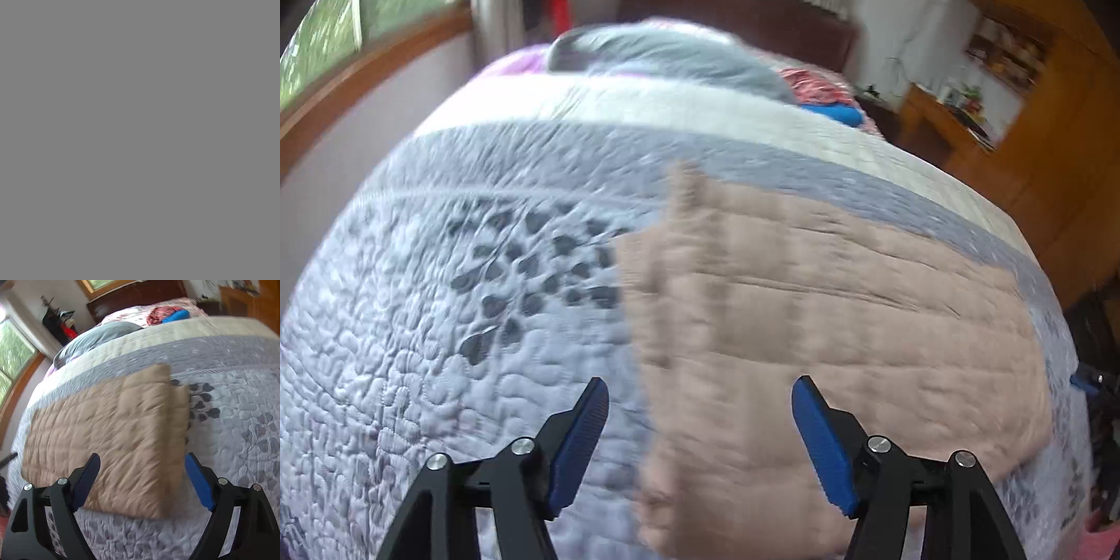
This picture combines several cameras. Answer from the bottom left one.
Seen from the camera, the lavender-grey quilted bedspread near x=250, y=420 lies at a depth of 17 cm.
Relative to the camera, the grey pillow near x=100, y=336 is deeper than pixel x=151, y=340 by 34 cm.
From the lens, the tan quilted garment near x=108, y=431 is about 23 cm away.
